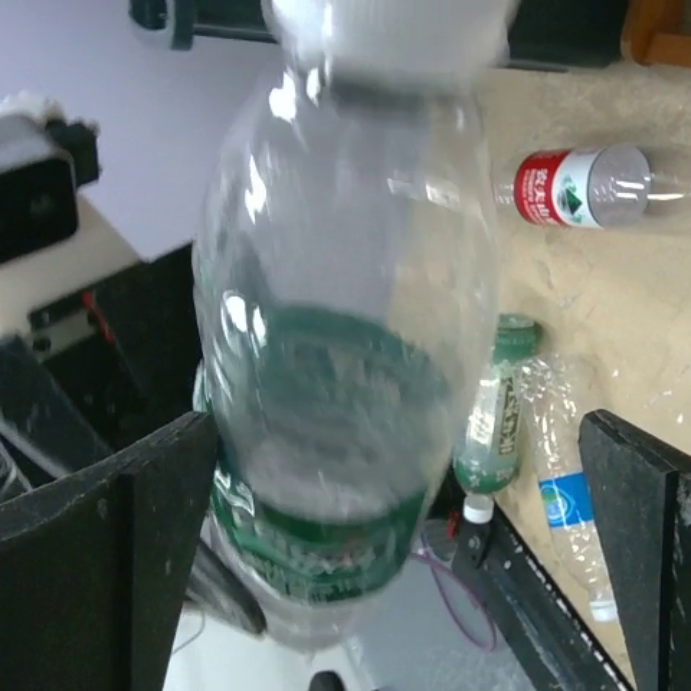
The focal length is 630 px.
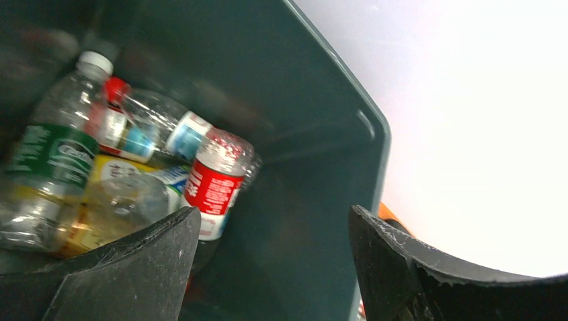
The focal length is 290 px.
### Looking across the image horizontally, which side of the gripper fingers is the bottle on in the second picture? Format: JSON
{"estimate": "left"}

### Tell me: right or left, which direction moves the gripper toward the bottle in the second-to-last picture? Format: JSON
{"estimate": "right"}

